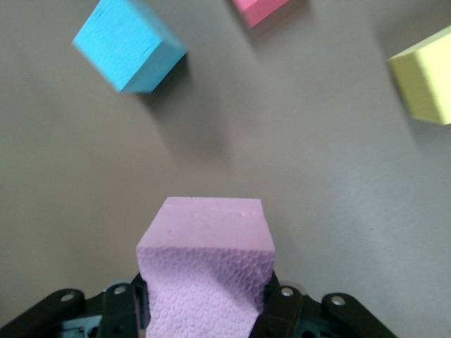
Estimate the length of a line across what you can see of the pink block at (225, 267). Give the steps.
True size ≈ 5.8 cm
Edge pixels: (139, 267), (273, 267)
Apparent size = 273 - 139 = 134 px
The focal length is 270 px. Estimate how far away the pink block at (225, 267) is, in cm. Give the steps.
Depth = focal length · true size / apparent size = 270 · 5.8 / 134 = 11.7 cm
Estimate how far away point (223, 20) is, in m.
0.26
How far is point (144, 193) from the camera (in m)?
0.33
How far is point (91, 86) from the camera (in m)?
0.31
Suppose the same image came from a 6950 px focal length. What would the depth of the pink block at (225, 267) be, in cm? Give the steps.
Depth = focal length · true size / apparent size = 6950 · 5.8 / 134 = 300.8 cm
